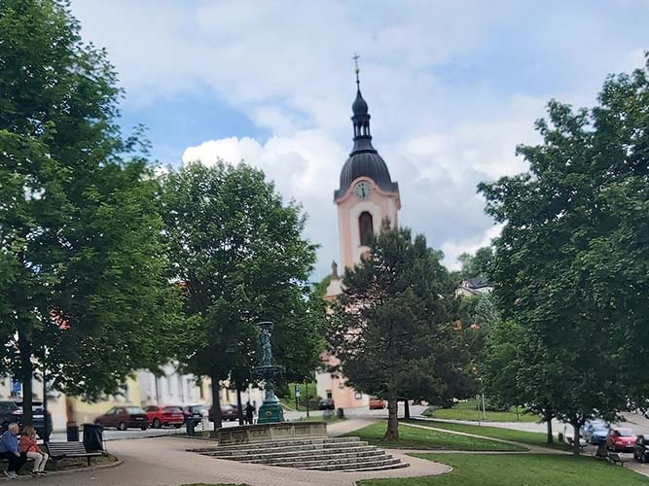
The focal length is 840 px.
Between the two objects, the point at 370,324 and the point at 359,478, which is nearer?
the point at 359,478

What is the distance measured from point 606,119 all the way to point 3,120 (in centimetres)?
1290

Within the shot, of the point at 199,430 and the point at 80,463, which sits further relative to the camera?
the point at 199,430

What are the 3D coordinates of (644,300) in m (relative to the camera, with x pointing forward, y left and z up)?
(16.51, -6.22, -1.13)

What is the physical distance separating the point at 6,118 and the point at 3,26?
183 cm

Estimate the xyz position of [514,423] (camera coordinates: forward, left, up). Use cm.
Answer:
(5856, -1312, -1248)

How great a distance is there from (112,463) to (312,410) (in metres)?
51.7

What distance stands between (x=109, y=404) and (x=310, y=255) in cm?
1748

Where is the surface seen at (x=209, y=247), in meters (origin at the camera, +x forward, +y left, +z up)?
(35.43, 4.83, -0.18)

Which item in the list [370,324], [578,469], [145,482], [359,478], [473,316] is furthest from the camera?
[473,316]

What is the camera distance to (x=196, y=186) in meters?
36.3

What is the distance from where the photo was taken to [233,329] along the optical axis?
33.7 m

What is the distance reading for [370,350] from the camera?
3441cm

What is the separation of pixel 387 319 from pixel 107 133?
1770 cm

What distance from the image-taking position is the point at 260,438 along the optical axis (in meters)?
25.1

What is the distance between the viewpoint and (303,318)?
34.6m

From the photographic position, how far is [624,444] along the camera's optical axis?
40603mm

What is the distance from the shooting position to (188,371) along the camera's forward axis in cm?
3398

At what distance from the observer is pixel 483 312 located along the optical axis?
244ft

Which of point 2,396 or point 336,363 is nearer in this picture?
point 2,396

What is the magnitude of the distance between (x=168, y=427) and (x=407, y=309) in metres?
13.6

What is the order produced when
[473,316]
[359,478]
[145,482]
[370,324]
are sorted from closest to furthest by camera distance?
[145,482] → [359,478] → [370,324] → [473,316]

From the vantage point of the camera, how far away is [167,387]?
31.1 meters
